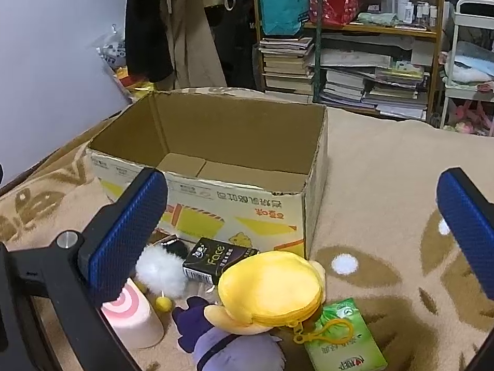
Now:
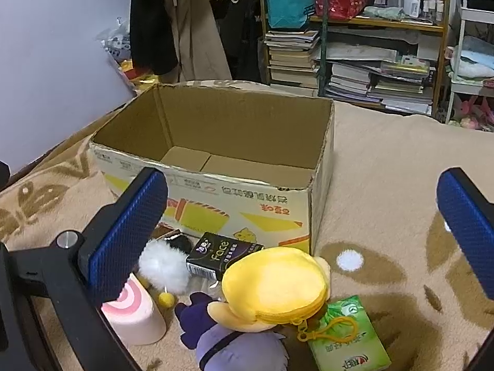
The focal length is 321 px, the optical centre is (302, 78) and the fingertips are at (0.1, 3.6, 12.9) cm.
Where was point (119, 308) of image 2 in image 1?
[117, 312]
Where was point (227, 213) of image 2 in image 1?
[223, 218]
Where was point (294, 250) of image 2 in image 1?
[289, 254]
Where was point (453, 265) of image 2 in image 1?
[448, 267]
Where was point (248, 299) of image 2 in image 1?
[244, 302]
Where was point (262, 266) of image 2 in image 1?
[257, 270]
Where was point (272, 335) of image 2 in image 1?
[269, 338]
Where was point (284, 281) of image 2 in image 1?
[279, 283]
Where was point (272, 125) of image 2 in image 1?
[265, 132]
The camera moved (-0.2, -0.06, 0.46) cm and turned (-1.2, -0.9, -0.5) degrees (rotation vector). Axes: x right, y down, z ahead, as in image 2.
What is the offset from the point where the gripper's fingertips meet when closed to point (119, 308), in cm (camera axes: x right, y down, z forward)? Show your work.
Same point in image 1: (117, 312)
Lens distortion: too large to triangulate
Estimated depth ≈ 17.8 cm
Right of the camera ≈ -14.9 cm
Down from the camera ≈ 18.8 cm
From the fingertips = (right, down, depth) - fingertips = (-14.9, 18.8, 17.8) - (0.1, 3.6, 12.9) = (-15.0, 15.2, 4.9) cm
If I closed now, would that point be between the fingertips? no
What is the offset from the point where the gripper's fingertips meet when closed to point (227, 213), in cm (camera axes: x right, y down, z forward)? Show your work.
Same point in image 1: (223, 218)
Lens distortion: too large to triangulate
Estimated depth ≈ 26.6 cm
Right of the camera ≈ -6.7 cm
Down from the camera ≈ 12.2 cm
From the fingertips = (right, down, depth) - fingertips = (-6.7, 12.2, 26.6) - (0.1, 3.6, 12.9) = (-6.8, 8.6, 13.7) cm
If I closed now, would that point be between the fingertips? no
